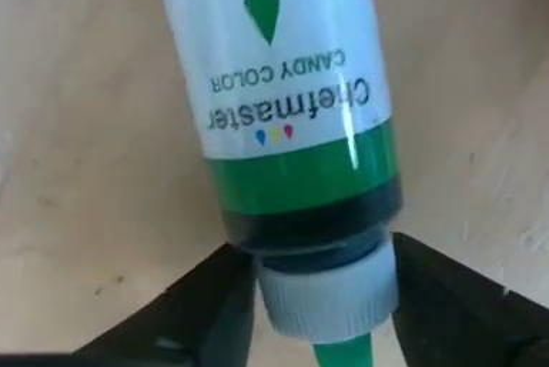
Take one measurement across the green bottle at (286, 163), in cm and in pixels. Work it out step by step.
Physical size ~ 3.2 cm
Opposite edges: (211, 176), (395, 146)
Size in the image = sqrt((395 - 211)**2 + (176 - 146)**2) = 186 px
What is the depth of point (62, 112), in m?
0.10
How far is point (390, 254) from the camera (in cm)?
8.7
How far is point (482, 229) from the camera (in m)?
0.11
